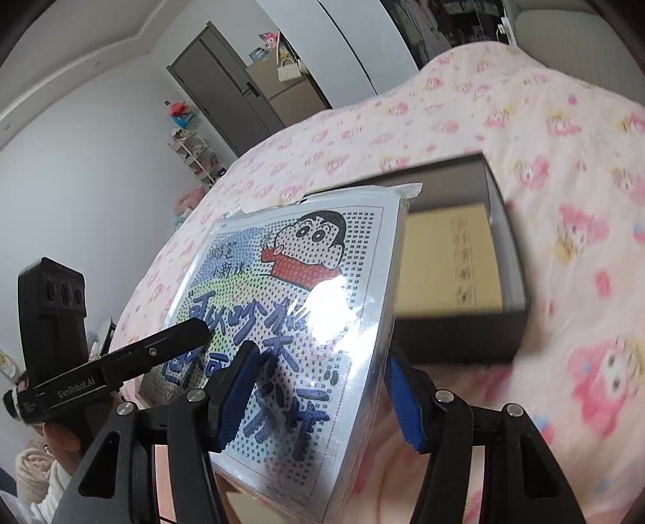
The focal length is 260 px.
What's the z-distance of pixel <513, 252> from the camera?
(A) 0.327 metres
(B) 0.567 metres
(C) 0.189 metres
(D) 0.109 metres
(C)
Need to know the nearer one: pixel <149, 126> or pixel <455, 319>.
(A) pixel <149, 126>
(B) pixel <455, 319>
(B)
Estimate the camera's range to pixel <500, 382>.
(A) 0.350 metres
(B) 0.183 metres
(B)
Pixel <447, 248> and pixel <347, 322>: which one is nearer to the camera?
(A) pixel <347, 322>
(B) pixel <447, 248>
(A)
Looking at this photo, what's the depth of pixel <123, 289>?
(A) 1.779 metres
(B) 3.388 metres
(A)
distance pixel <347, 322> and pixel <123, 289>
(A) 1.306 metres
(B) 4.615 metres
(C) 2.455 metres
(C)
What is the direct line distance between pixel <149, 126> and pixel <513, 252>?
(A) 3.086 metres
(B) 1.901 metres
(A)
